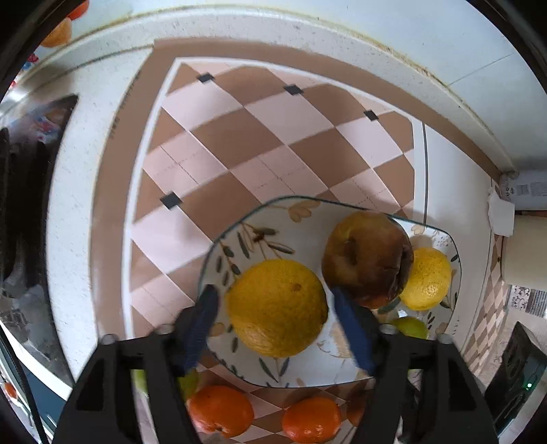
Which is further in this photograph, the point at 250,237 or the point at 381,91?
the point at 381,91

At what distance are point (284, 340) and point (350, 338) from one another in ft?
0.10

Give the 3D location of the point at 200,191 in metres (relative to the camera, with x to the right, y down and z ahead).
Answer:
(-0.058, -0.032, 0.155)

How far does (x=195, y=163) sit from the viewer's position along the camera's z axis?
0.15 meters

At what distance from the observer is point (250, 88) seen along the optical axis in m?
0.16

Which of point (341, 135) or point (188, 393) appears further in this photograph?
point (341, 135)

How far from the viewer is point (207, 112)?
0.498 ft

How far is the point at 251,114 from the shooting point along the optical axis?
0.16m

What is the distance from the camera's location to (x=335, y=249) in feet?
0.42

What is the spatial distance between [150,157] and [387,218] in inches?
7.30

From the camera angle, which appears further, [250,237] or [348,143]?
[348,143]

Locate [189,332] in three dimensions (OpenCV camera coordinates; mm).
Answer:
(-35, 41, 73)

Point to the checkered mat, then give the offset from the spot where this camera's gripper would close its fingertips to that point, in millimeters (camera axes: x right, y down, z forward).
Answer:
[259, 137], offset (-12, -113, 29)

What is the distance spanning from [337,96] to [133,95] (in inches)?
8.03

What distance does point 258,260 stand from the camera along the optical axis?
15.5 cm

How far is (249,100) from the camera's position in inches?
6.17

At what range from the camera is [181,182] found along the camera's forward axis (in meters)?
0.15

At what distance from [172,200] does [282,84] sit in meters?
0.14
